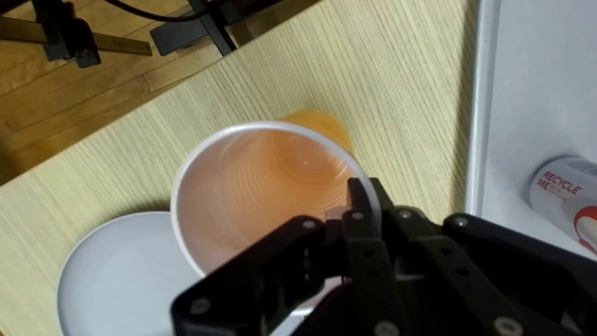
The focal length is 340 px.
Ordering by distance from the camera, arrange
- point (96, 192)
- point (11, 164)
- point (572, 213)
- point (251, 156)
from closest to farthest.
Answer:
point (251, 156), point (572, 213), point (96, 192), point (11, 164)

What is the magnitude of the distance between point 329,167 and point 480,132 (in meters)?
0.128

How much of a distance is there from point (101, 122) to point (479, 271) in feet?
4.017

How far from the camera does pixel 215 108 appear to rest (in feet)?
0.992

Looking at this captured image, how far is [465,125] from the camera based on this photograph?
0.288 meters

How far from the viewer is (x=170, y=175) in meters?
0.324

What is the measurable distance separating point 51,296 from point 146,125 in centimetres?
23.5

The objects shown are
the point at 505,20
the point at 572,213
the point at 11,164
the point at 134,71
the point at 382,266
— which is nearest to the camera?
the point at 382,266

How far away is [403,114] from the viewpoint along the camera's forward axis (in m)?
0.290

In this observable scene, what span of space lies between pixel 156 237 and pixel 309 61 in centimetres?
22.6

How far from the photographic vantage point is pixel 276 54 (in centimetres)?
28.5

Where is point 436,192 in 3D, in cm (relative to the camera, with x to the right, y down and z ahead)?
(12.1, 2.6, 30.6)

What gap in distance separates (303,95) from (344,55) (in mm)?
47

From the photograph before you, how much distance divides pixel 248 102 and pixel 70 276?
26.6 centimetres

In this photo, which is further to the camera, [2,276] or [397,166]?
[2,276]

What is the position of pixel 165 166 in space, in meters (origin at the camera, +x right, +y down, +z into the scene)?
(-0.128, 0.002, 0.322)

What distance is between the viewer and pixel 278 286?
0.106m

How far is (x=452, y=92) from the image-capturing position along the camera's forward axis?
0.282 metres

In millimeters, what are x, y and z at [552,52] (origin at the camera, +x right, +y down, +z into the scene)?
(194, -87, 264)

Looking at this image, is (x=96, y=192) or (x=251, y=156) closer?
(x=251, y=156)

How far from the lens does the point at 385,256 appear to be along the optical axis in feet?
0.306

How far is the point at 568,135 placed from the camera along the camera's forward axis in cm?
28.0

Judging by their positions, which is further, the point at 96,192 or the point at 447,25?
the point at 96,192
